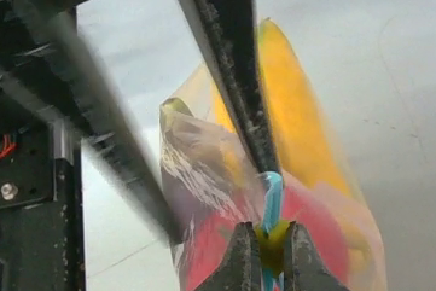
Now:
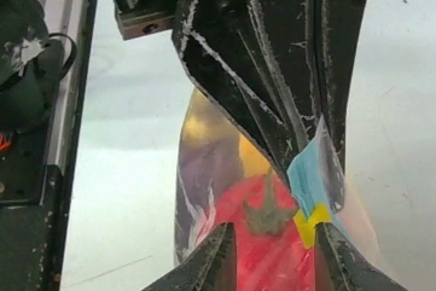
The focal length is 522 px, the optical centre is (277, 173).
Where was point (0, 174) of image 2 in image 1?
[12, 177]
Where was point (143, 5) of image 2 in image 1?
moved
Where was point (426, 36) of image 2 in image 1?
out of view
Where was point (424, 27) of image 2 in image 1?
out of view
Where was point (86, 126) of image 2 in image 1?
hidden
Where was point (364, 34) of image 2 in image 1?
out of view
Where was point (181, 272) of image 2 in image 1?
on the gripper
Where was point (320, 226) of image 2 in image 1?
on the gripper
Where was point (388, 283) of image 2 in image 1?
on the gripper
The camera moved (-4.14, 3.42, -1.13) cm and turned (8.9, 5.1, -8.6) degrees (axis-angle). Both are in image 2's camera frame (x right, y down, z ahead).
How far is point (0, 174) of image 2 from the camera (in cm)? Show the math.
In image 1: (12, 177)
Lens distortion: small
With the camera's turn undone = (12, 177) rotated by (-8.9, -5.1, 8.6) degrees = (-55, 215)
Disparity in x = -55 − 0 = -55 px
Pixels from centre = -55 − 277 = -332 px
Depth = (focal length × move right − pixels from centre × move ahead) / disparity = (522 × (-4.14) − (-332) × (-1.13)) / (-55) = (-2161.08 − 375.16) / (-55) = -2536.24 / (-55) = 46.1 cm
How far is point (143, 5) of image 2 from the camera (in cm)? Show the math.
In image 1: it moved, so can't triangulate
Depth ≈ 18.2 cm
